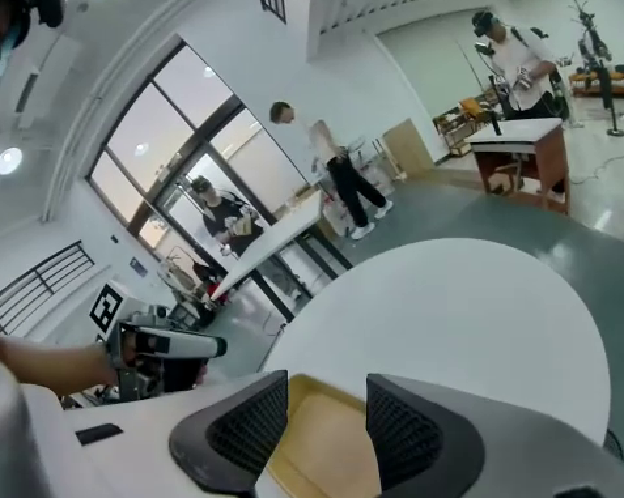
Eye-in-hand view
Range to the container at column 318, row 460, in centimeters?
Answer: 14.8 centimeters
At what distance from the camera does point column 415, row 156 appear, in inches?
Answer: 121.1 inches
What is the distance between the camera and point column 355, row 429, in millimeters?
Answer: 160 millimeters
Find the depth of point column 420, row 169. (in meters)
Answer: 3.138 meters
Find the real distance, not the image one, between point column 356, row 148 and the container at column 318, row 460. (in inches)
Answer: 118.8 inches
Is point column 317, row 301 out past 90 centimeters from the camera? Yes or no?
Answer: no
